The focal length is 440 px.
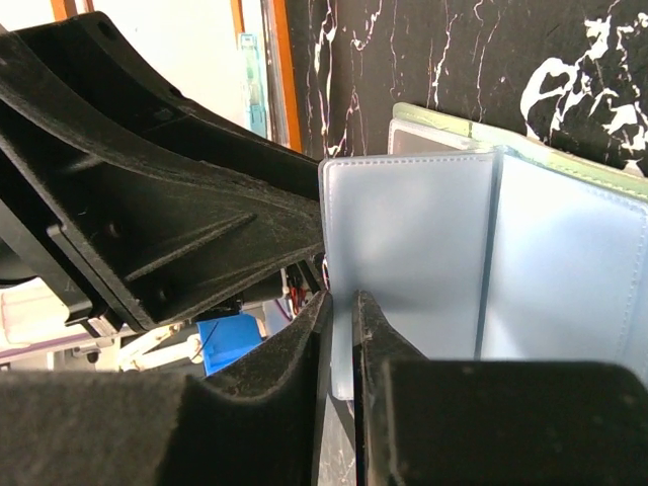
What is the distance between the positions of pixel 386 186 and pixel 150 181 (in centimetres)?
7.7

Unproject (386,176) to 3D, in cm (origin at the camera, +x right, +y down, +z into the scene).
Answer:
(1.9, -2.0, 13.2)

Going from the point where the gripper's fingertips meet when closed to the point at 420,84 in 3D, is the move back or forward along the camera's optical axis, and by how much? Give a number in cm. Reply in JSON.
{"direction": "forward", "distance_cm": 3.7}

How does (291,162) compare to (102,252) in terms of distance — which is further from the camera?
(291,162)

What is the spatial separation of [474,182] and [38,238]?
0.139 meters

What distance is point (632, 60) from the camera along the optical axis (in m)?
0.097

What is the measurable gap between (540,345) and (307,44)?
277 millimetres

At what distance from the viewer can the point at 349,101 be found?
0.872ft

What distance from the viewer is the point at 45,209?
15.1cm

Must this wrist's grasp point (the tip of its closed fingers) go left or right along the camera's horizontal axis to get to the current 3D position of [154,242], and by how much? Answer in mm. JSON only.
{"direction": "left", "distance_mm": 66}

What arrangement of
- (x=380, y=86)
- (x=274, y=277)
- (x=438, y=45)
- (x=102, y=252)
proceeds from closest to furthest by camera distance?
(x=102, y=252)
(x=438, y=45)
(x=380, y=86)
(x=274, y=277)

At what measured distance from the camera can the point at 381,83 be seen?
22.2 cm

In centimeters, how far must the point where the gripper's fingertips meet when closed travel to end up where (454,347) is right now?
4.7

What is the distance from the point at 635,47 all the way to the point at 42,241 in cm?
17.6

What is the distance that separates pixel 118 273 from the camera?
0.153 metres

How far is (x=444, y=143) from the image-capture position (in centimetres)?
17.0

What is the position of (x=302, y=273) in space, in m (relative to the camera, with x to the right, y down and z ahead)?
(-0.022, 0.033, 0.468)

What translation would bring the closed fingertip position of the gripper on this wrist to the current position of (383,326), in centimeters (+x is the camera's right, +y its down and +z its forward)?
(0.9, 0.1, -4.4)

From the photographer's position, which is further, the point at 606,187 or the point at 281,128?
the point at 281,128

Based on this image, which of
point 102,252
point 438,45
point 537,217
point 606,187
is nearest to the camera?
point 606,187

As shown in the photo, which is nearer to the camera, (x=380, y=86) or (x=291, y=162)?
(x=291, y=162)

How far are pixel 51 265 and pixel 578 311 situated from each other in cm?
16.4

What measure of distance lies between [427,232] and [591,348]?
0.057 m

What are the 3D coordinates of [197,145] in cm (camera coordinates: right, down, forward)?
(-5.0, -3.9, 18.0)

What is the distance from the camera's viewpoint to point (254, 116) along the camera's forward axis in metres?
0.404

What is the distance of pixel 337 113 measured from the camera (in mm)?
289

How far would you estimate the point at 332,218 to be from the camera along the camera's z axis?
13.7cm
